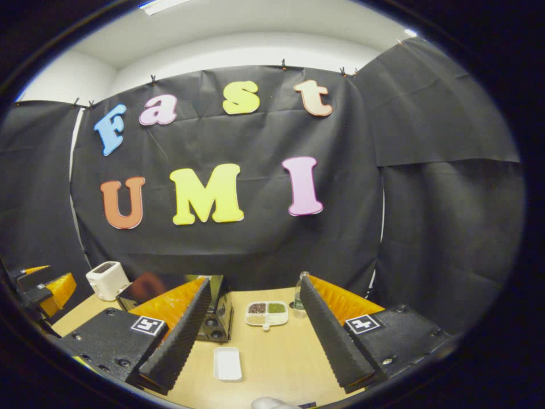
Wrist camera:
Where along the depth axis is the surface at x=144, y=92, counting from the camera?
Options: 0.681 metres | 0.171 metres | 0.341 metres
0.681 metres
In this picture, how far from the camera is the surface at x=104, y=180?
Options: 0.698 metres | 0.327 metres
0.698 metres
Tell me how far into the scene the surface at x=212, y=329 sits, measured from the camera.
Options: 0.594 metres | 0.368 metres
0.368 metres
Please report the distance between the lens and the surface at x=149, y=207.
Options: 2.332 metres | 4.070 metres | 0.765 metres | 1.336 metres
0.765 metres
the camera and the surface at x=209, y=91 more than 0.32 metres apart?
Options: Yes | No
Yes
